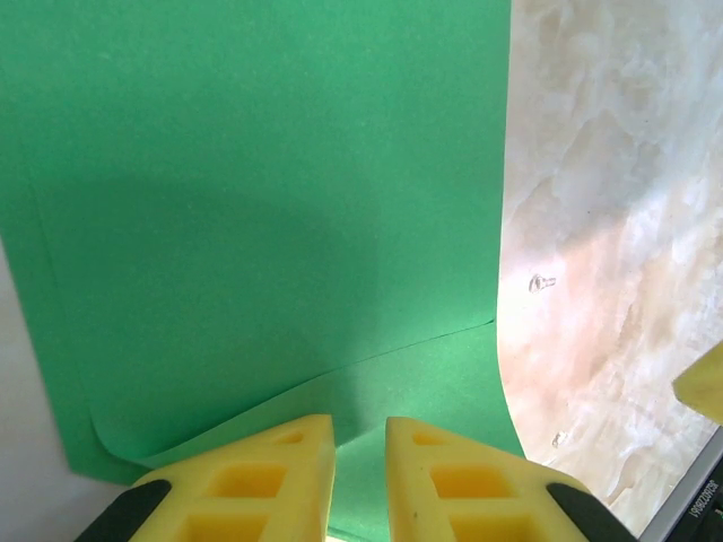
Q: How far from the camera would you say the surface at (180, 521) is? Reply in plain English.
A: 0.056 meters or so.
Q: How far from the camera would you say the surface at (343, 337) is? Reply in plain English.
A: 0.093 meters or so.
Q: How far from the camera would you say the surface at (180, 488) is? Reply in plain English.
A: 0.063 meters or so.
